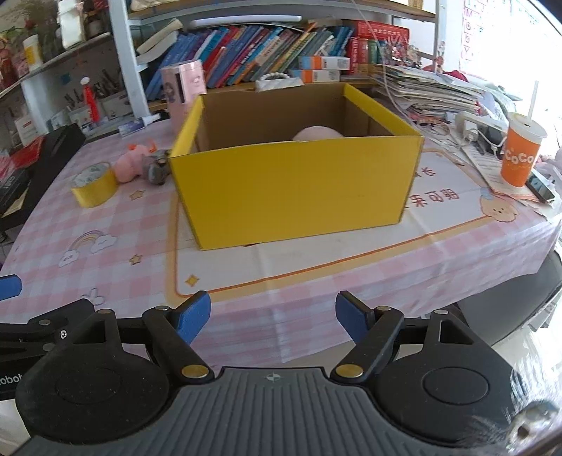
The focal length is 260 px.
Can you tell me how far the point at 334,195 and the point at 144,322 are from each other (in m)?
0.213

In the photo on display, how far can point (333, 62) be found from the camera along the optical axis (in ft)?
2.084

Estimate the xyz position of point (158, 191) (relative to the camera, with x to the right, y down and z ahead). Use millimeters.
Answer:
(-174, -65, 380)

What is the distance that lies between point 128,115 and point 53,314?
2.753 feet

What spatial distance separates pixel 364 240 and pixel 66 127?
85.2cm

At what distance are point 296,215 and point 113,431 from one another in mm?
248

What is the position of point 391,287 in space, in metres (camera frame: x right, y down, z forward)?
(0.132, 0.059, 0.263)

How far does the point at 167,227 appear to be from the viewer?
0.319 meters

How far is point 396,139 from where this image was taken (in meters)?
0.213

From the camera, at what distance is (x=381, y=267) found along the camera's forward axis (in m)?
0.258

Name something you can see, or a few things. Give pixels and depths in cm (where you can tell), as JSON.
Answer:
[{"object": "small grey toy car", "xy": [157, 170], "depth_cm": 36.5}, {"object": "orange cup", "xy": [522, 154]}, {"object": "pink cylinder", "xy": [183, 89], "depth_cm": 42.7}, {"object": "yellow tape roll", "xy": [94, 188], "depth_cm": 35.3}, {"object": "yellow cardboard box", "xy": [295, 189], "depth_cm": 24.2}, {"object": "pink plush toy", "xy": [130, 165], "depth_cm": 39.2}]

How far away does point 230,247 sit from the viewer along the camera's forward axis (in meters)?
0.289

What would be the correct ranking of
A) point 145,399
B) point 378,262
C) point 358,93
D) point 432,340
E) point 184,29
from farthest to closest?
point 184,29
point 358,93
point 378,262
point 432,340
point 145,399

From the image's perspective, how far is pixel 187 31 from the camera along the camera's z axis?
56.2 centimetres

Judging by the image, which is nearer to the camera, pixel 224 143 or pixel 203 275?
pixel 203 275

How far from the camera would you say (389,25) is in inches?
24.14

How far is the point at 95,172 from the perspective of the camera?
1.318 feet

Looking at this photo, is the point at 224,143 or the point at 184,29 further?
the point at 184,29
